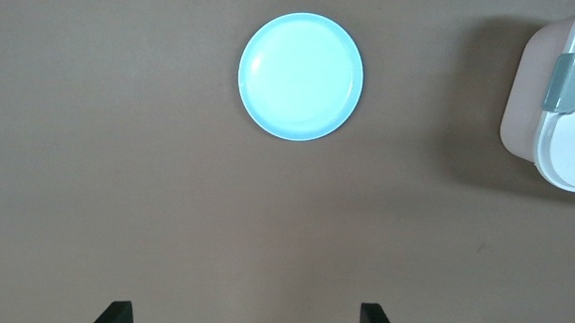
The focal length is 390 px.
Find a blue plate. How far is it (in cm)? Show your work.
Pixel: (301, 75)
Edges: (300, 13), (300, 140)
Span in the image = 140 - 13 = 127 px
Physical span ≈ 18.5 cm
Depth = focal length * physical span / span in the image = 390 * 18.5 / 127 = 56.8 cm
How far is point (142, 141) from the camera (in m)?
0.62
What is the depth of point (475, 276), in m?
0.66
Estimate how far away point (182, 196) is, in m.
0.64
